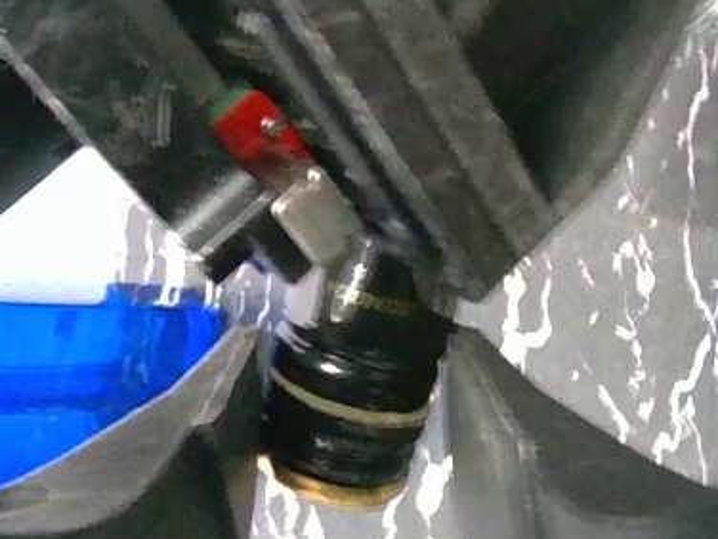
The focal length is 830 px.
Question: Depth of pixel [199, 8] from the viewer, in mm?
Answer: Depth: 78 millimetres.

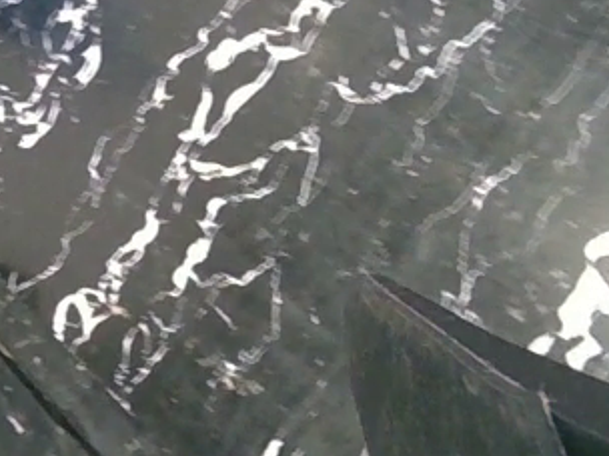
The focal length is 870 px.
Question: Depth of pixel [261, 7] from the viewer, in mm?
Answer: Depth: 482 millimetres.

